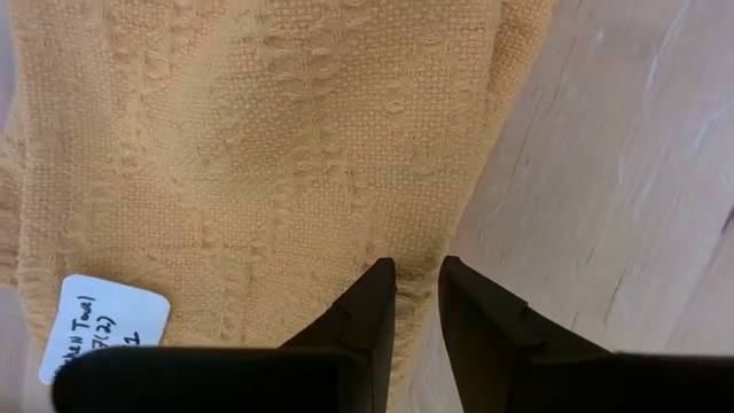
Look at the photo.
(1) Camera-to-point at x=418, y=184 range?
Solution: It's 12.0 cm away.
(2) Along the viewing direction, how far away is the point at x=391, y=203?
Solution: I'd say 12.2 cm.
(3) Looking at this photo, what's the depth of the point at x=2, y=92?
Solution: About 15.5 cm from the camera.
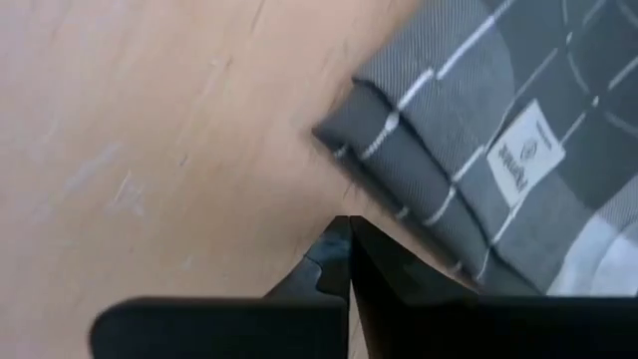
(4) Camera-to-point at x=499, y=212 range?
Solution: It's 11.9 cm away.
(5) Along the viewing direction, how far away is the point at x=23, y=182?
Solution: I'd say 8.0 cm.
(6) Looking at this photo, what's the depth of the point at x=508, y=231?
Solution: About 12.2 cm from the camera.
